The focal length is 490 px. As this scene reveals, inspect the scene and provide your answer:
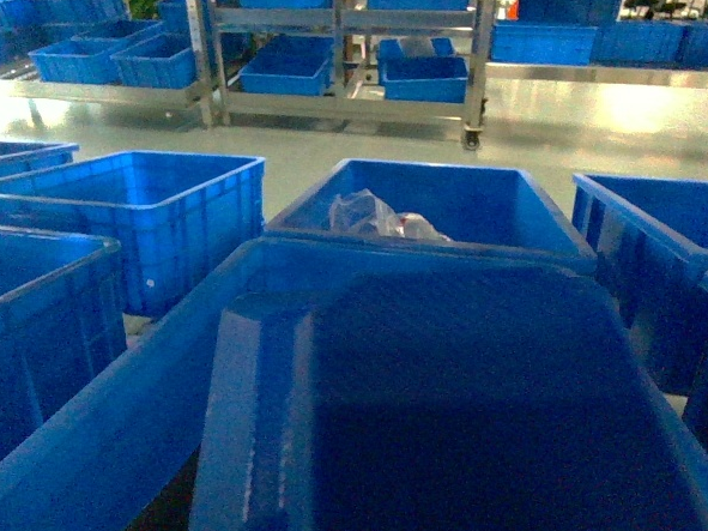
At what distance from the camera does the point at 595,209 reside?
76.5 centimetres

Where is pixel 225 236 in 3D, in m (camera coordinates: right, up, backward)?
(-0.221, 0.049, -0.834)

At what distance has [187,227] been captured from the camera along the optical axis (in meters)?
0.696

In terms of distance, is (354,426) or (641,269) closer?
(354,426)

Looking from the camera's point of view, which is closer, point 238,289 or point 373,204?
point 238,289

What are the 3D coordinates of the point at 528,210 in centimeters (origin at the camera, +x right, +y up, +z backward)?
(27.0, 8.5, -75.1)

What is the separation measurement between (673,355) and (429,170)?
20.75 inches

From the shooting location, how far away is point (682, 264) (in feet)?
1.590

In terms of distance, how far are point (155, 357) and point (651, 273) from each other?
53.4 centimetres

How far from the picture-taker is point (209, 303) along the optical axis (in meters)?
0.389

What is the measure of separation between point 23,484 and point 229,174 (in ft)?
2.187

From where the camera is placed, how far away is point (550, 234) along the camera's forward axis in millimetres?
605

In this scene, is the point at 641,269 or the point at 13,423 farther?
the point at 641,269

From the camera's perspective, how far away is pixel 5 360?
36.2cm

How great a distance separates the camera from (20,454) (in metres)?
0.217

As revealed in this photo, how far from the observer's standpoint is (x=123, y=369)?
0.283 metres

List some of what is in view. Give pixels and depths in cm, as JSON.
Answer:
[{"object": "empty blue bin", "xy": [104, 418], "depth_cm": 26.2}]

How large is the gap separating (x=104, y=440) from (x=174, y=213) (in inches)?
17.41
